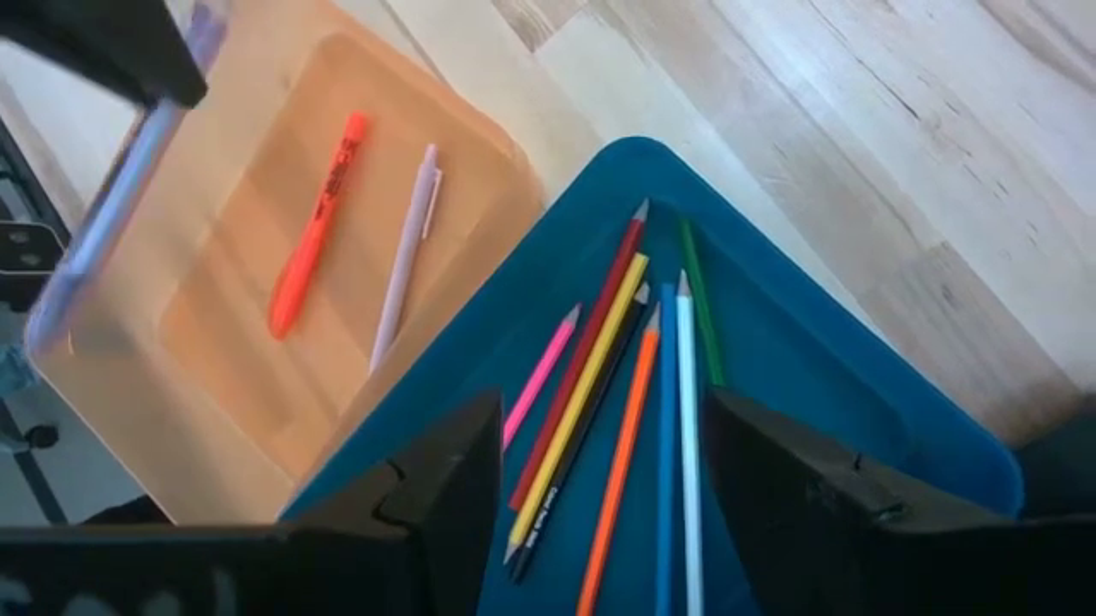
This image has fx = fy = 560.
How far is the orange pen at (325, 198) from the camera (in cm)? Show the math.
Real size ≈ 14.0 cm
Edge pixels: (274, 335), (358, 114)
Size in the image = √((358 − 274)² + (335 − 114)²) = 236 px
Distance = focal length × real size / size in the image = 560 × 14.0 / 236 = 33.2 cm
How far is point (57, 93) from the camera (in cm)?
38.0
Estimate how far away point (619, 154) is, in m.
0.22
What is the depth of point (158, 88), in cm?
18.4
